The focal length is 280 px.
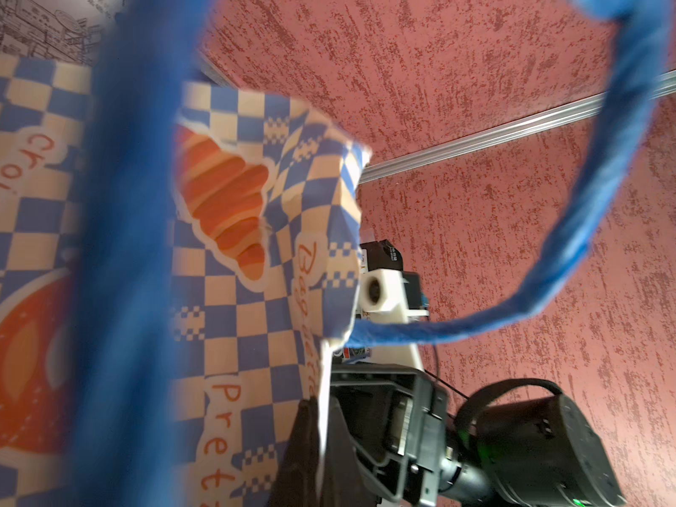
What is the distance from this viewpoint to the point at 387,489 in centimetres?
15.9

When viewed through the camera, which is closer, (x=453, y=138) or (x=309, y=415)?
(x=309, y=415)

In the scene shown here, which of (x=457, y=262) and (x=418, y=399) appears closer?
(x=418, y=399)

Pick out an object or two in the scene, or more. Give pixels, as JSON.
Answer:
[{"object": "blue cord handle", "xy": [575, 219]}]

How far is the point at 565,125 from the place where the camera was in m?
0.779

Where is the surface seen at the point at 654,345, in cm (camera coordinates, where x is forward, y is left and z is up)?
(65.6, -67.2, -18.4)

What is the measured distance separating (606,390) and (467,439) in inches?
27.06

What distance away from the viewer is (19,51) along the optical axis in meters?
0.233

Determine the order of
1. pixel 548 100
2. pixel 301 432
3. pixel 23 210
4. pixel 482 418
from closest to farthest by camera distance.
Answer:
pixel 301 432
pixel 23 210
pixel 482 418
pixel 548 100

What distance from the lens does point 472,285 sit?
80.7cm

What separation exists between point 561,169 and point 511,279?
294mm

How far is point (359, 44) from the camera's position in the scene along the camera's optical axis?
1.700 ft

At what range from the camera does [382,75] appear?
1.938ft

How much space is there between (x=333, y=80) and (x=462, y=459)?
0.616 meters

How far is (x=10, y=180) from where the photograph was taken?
120mm

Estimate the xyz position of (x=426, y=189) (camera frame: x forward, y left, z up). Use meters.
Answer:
(0.895, -0.266, 0.184)

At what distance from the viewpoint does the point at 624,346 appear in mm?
673

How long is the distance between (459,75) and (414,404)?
650 millimetres
